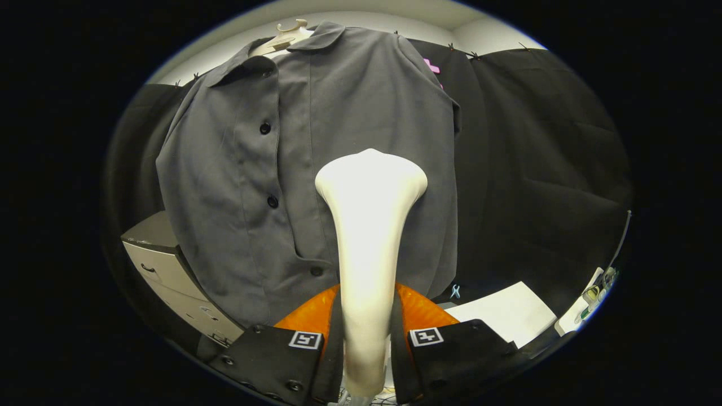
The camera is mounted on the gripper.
The white garment steamer @ (x=369, y=237) is it farther from camera than the grey button-front shirt @ (x=361, y=113)? Answer: no
The spot at (x=502, y=196) — depth? Measure in cm. Leave out the unit. Answer: 80.6
How far is the white garment steamer @ (x=369, y=237) located from the grey button-front shirt @ (x=361, y=113)? Measure in cm. Leave out the unit. Answer: 16.9
Depth of the spot at (x=328, y=213) from the viewer? Measure in cm. Leave out the unit. Answer: 21.7
Quick sanity check: the spot at (x=373, y=348) more than 16 cm out from the camera? Answer: no
